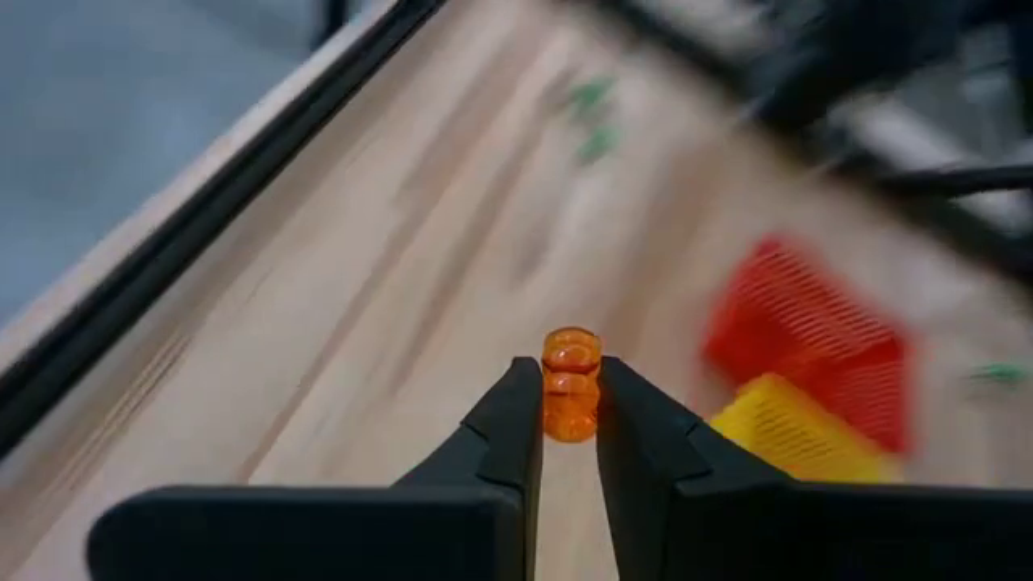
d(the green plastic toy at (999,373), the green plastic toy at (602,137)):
464 millimeters
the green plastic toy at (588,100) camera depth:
488 millimeters
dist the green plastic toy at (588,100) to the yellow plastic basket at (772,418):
319 millimeters
